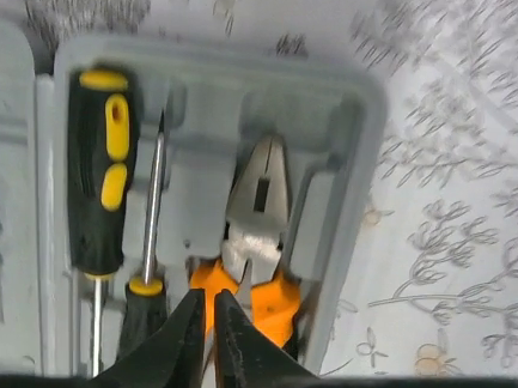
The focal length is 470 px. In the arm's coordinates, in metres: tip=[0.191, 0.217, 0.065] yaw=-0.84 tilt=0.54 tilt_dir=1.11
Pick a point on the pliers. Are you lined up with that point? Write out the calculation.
Pliers: at (259, 200)
Where the gripper would land: (231, 251)
Offset right in the picture ≈ 0.010 m
Offset up in the picture ≈ 0.022 m
Picture right, in the arm's axes = (cos(yaw), sin(yaw)) = (cos(-0.84), sin(-0.84)) = (0.667, -0.745)
Picture up, in the arm's axes = (-sin(yaw), cos(yaw)) = (0.745, 0.667)
Move = offset right · picture right + offset up · picture up = 0.010 · (0.667, -0.745) + 0.022 · (0.745, 0.667) = (0.023, 0.007) m
New position = tip + move = (0.191, 0.217) + (0.023, 0.007) = (0.214, 0.224) m
Distance to move = √(0.023² + 0.007²) = 0.024 m
Lined up (within 0.02 m)? 0.024 ≥ 0.02, so no
